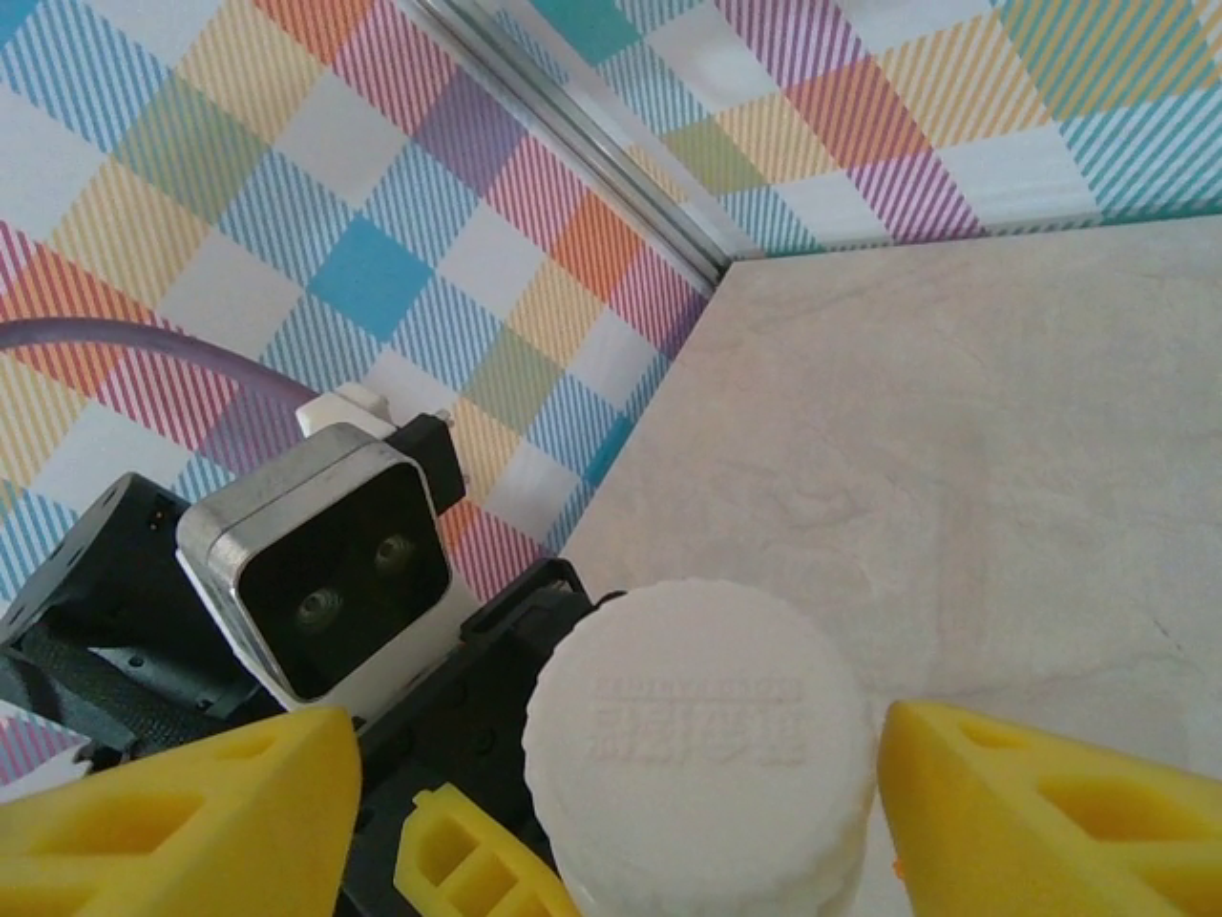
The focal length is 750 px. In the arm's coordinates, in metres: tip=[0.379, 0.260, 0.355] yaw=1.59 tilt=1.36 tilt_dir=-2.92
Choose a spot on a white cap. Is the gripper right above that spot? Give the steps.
White cap: at (697, 740)
Where the gripper would land: (614, 744)
Error right in the picture ≈ 0.012 m
Error up in the picture ≈ -0.003 m
Picture right, in the arm's axes = (cos(yaw), sin(yaw)) = (cos(1.59), sin(1.59)) = (-0.019, 1.000)
Picture up, in the arm's axes = (-sin(yaw), cos(yaw)) = (-1.000, -0.019)
Move = error right * picture right + error up * picture up = 0.012 * (-0.019, 1.000) + (-0.003) * (-1.000, -0.019) = (0.003, 0.012) m
New position = tip + move = (0.379, 0.260) + (0.003, 0.012) = (0.382, 0.272) m
Distance to move = sqrt(0.003^2 + 0.012^2) = 0.012 m
Lined up (within 0.02 m)? 0.012 < 0.02, so yes
